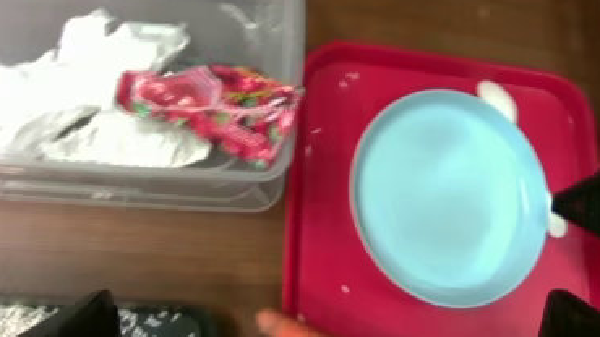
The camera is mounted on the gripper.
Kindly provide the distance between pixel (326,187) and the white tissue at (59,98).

It's about 20.9 cm.

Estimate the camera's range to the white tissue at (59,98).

I'd say 36.7 cm.

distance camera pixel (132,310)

The depth is 39.1 cm.

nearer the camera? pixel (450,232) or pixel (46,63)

I'd say pixel (46,63).

